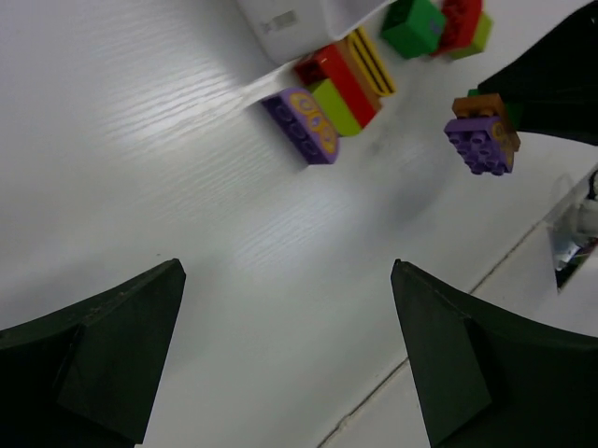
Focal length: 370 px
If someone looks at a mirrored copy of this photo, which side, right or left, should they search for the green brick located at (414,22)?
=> left
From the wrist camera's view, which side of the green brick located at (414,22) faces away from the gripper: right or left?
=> right
